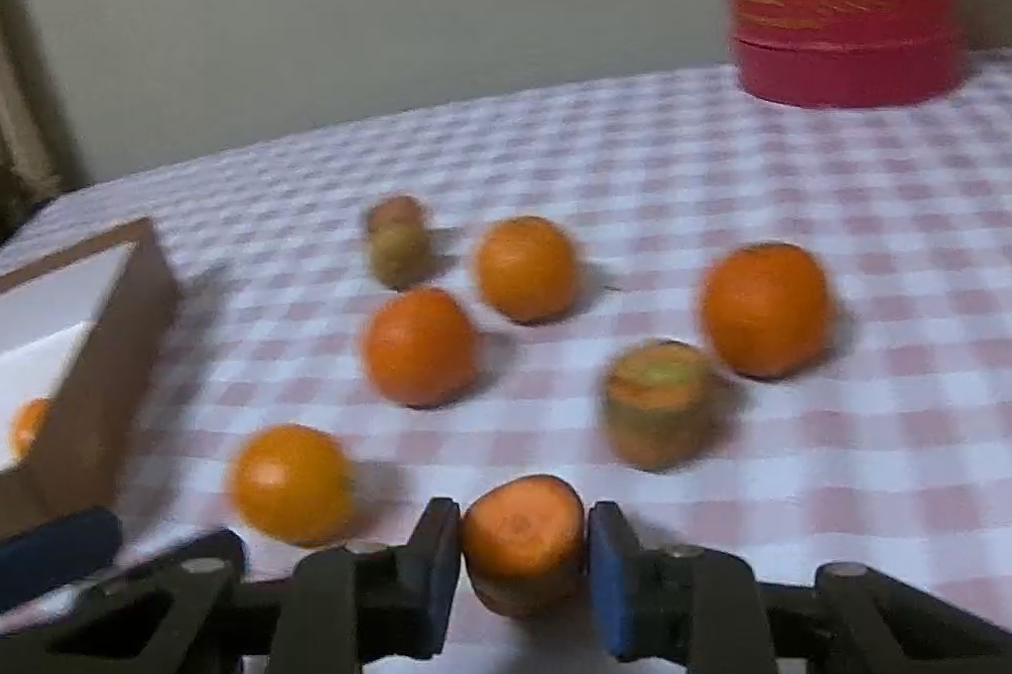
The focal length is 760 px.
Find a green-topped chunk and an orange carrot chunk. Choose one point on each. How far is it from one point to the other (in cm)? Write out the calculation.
Green-topped chunk: at (656, 403), depth ≈ 18.2 cm
Orange carrot chunk: at (525, 539), depth ≈ 13.0 cm
Offset in the image plane ≈ 3.8 cm
Depth offset = 18.2 - 13.0 = 5.2 cm
Distance = sqrt(offset in the image plane^2 + depth offset^2) = sqrt(3.8^2 + 5.2^2) = 6.4 cm
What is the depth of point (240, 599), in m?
0.087
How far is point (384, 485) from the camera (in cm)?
21.1
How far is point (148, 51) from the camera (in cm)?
61.7
